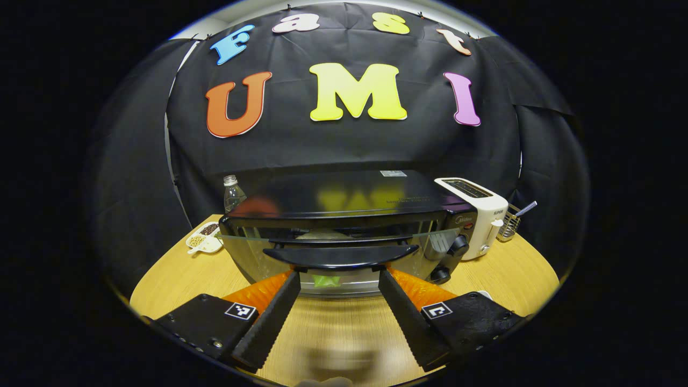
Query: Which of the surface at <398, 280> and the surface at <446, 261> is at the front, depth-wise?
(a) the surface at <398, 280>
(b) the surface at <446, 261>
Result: a
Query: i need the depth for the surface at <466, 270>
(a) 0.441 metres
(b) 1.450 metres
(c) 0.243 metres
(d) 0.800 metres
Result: c
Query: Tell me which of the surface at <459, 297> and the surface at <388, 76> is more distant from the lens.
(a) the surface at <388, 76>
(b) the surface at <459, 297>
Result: a
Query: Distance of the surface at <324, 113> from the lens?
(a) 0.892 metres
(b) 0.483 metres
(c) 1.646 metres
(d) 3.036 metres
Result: b
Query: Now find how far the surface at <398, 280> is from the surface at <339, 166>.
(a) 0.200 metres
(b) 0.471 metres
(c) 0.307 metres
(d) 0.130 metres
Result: b
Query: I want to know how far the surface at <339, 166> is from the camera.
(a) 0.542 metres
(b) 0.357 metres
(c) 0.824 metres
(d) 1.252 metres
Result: a
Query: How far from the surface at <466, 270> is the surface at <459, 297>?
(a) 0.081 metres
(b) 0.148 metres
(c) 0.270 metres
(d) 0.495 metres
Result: c
